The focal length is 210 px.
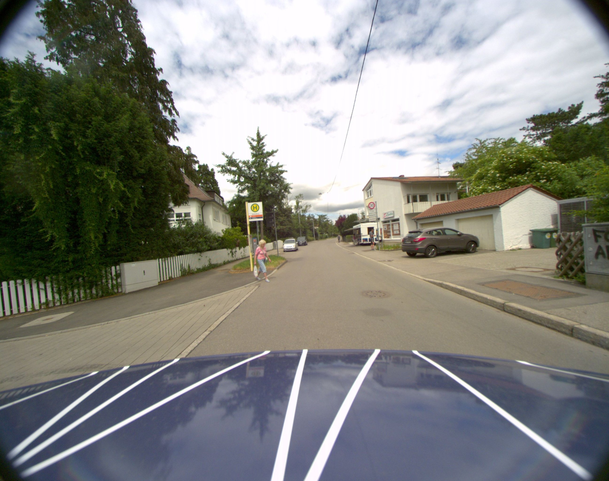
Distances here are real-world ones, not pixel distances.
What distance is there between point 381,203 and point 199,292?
94.8ft

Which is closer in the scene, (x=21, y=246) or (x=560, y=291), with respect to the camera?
(x=560, y=291)

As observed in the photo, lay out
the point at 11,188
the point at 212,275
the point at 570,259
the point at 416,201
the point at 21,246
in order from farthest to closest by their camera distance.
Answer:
the point at 416,201 > the point at 212,275 > the point at 21,246 > the point at 11,188 > the point at 570,259

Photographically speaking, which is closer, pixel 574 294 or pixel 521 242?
pixel 574 294

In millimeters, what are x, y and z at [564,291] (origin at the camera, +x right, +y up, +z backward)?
(5730, -1086, -4743)

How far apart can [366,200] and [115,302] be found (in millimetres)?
33946

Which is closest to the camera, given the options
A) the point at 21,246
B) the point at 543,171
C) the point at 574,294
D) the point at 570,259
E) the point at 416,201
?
the point at 574,294

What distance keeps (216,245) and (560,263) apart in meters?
15.0

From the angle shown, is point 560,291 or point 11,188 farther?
point 11,188

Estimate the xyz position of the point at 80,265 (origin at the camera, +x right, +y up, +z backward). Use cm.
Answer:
(-769, -77, -729)

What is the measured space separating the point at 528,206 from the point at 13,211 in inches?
859

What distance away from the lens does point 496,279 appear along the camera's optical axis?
21.1 ft

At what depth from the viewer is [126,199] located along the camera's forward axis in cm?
744

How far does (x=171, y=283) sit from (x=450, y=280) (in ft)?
37.1

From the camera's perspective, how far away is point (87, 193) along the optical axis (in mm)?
6622

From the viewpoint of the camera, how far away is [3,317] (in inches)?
251

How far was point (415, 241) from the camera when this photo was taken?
39.3 ft

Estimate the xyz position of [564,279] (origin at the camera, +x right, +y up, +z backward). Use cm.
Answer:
(614, -88, -507)

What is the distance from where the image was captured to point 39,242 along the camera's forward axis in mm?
6659

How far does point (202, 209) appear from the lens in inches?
967

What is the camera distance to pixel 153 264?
8.86 meters

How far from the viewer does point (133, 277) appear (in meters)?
8.23

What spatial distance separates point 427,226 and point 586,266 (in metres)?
13.5
